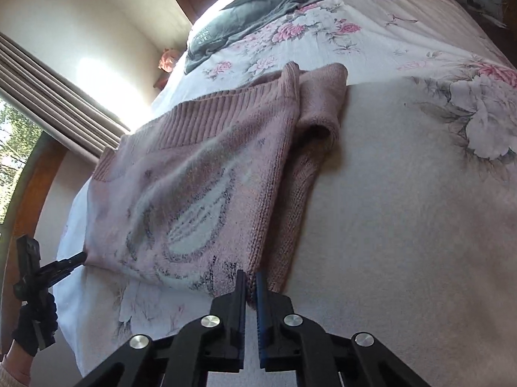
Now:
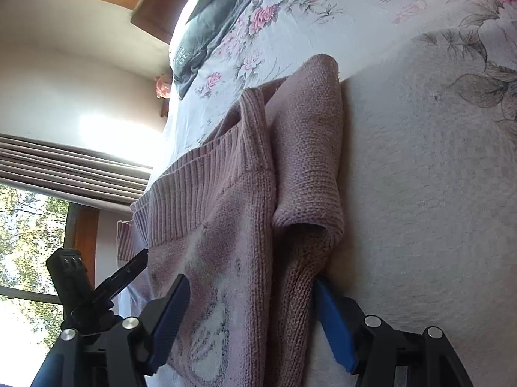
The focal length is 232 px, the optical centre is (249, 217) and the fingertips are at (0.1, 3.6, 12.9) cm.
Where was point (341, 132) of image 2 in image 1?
[341, 105]
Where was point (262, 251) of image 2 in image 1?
[287, 135]
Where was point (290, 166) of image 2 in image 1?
[312, 103]
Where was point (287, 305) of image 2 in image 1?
[295, 174]
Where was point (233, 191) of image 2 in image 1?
[270, 104]
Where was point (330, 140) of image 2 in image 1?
[336, 104]
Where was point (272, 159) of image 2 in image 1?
[299, 98]
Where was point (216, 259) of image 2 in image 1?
[235, 144]
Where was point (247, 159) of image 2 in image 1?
[285, 91]
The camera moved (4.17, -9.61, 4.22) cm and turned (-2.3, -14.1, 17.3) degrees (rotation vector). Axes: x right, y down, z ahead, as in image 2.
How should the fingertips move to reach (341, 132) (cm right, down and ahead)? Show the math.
In image 1: (341, 105)
Lens distortion: too large to triangulate
Depth by eye ≈ 12.8 cm
Right of the camera ≈ 5.7 cm
Down from the camera ≈ -5.2 cm
Offset = (right, down, depth) − fingertips = (5.7, -5.2, 12.8) − (0.1, 3.6, 12.9) = (5.6, -8.8, -0.1) cm
Is that point where the fingertips would close? no
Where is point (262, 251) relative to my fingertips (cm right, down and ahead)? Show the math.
In image 1: (287, 135)
Lens distortion: small
Corrected for the turn = (287, 135) rotated by (2.3, 14.1, -17.3) degrees = (319, 102)
Shift in y = 102 − 251 = -149 px
Pixels from centre = 102 − 217 = -115 px
Depth = (focal length × move down − pixels from centre × move ahead) / shift = (232 × (-9.61) − (-115) × 4.22) / (-149) = (-2229.52 − (-485.3)) / (-149) = -1744.22 / (-149) = 11.7 cm
Right of the camera = (x − centre x) × depth / focal length = (262 − 249) × 11.7 / 232 = 0.7 cm
Down from the camera = (y − centre y) × depth / focal length = (251 − 217) × 11.7 / 232 = 1.7 cm
Offset = (right, down, depth) − fingertips = (0.7, 1.7, 11.7) − (0.1, 3.6, 12.9) = (0.6, -1.9, -1.2) cm
Is that point where the fingertips would close? no
